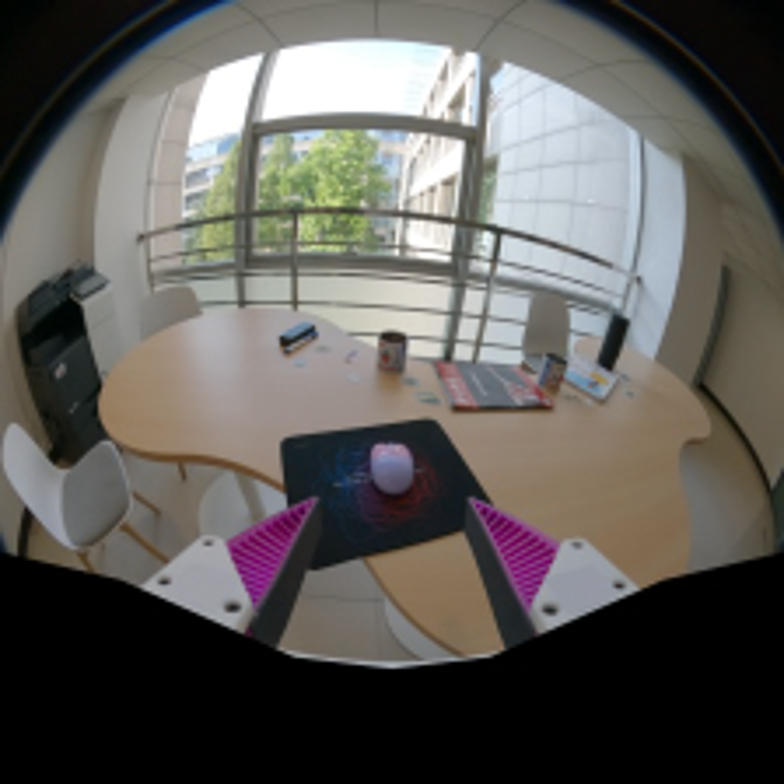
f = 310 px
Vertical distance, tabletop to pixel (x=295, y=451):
0.0 cm
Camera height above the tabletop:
37.1 cm
